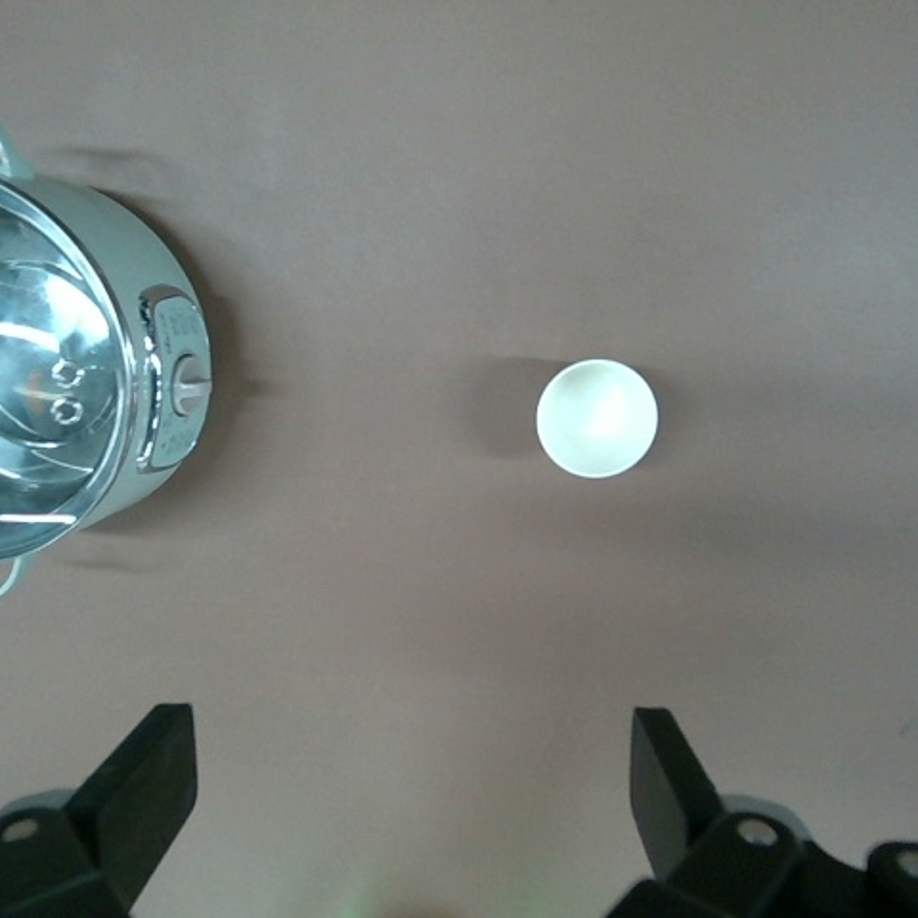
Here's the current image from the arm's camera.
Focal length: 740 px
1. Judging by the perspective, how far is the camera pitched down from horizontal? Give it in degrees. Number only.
77
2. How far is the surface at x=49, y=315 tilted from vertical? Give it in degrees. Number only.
85
